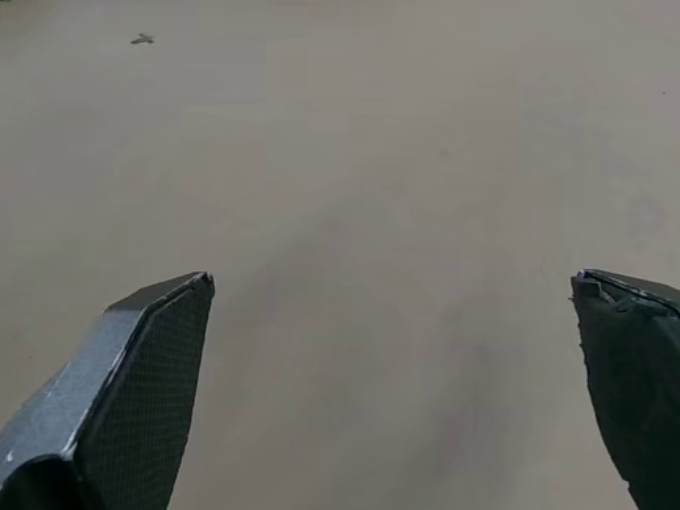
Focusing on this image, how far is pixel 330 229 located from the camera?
176 millimetres

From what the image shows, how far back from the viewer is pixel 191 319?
0.092m

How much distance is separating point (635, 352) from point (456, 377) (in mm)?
73

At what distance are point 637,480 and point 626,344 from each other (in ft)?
0.064

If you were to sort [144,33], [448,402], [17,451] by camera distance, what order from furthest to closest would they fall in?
[144,33] > [448,402] > [17,451]

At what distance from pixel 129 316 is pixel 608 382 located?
75mm

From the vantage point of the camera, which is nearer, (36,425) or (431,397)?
(36,425)

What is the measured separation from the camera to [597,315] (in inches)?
3.50

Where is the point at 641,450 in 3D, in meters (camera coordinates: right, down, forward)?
(0.044, 0.028, 0.075)

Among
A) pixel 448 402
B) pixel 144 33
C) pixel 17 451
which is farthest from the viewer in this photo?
pixel 144 33

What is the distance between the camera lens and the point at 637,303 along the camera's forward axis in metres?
0.077

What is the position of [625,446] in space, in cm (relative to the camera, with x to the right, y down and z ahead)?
(4.3, 2.9, 7.9)

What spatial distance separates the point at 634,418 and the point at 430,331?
0.082 metres

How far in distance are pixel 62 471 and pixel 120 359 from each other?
0.015 m

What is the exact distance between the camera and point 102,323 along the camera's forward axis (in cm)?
7.4

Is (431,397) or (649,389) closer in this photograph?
(649,389)

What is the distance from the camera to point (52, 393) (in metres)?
0.062

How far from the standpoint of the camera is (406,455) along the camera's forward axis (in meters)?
0.126

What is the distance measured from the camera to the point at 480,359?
150 millimetres

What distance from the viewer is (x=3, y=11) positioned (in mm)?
215

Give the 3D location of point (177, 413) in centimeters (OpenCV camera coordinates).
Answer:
(-2.6, 2.5, 8.2)

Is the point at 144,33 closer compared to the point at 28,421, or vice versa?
the point at 28,421
